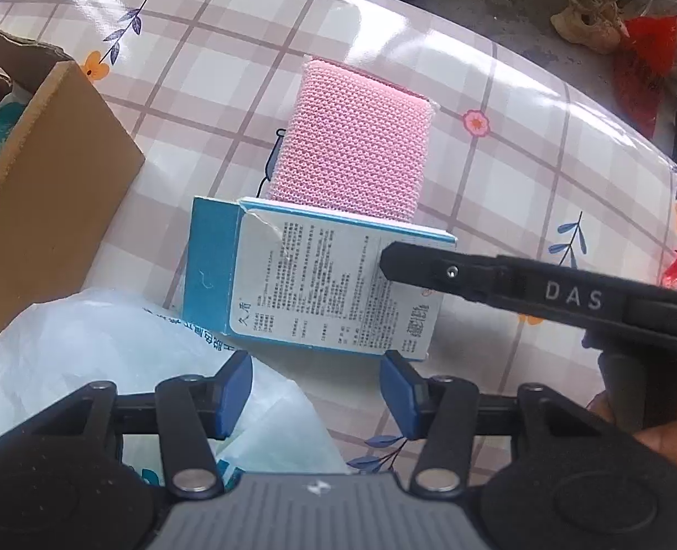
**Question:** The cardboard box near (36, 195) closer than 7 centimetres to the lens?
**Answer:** No

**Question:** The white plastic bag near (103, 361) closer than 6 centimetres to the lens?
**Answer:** No

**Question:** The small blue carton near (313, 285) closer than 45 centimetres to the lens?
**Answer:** Yes

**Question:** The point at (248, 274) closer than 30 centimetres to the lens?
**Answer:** Yes

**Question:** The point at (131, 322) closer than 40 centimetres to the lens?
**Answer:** Yes

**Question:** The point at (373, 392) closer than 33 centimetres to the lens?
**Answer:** Yes

